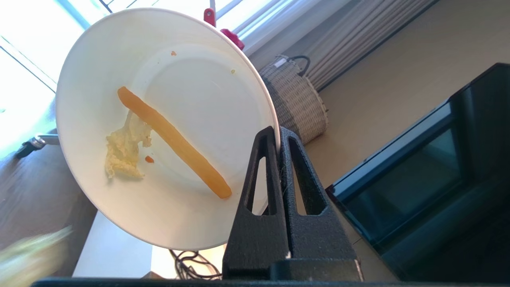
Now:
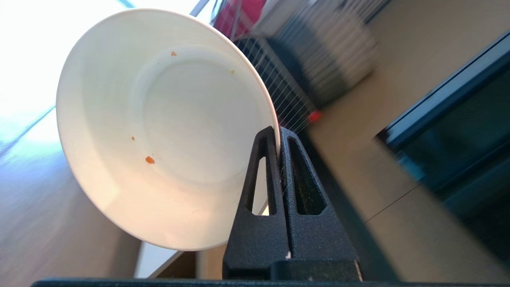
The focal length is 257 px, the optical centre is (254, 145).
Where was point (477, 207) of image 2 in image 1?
[404, 262]
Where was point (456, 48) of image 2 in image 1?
[388, 125]
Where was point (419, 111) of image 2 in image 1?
[360, 173]
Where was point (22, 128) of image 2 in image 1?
out of view
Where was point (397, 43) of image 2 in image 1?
[343, 113]
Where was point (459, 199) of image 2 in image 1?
[390, 254]
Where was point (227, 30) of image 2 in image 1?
hidden
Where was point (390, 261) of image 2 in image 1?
out of view
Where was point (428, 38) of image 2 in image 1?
[368, 113]
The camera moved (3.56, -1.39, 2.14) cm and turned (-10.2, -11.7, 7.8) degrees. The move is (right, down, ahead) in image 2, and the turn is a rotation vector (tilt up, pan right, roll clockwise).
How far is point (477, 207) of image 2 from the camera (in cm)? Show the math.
In image 1: (404, 262)
Lens distortion: small
Without the rotation = (404, 262) rotated by (10.2, 11.7, -7.8) degrees = (486, 198)
Shift in x = 486 − 477 = 9 px, too small to triangulate
Estimated depth ≈ 52.8 cm
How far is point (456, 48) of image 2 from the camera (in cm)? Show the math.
In image 1: (388, 125)
Lens distortion: small
Without the rotation = (388, 125) rotated by (10.2, 11.7, -7.8) degrees = (463, 45)
Shift in x = 463 − 456 = 7 px, too small to triangulate
Estimated depth ≈ 83.3 cm
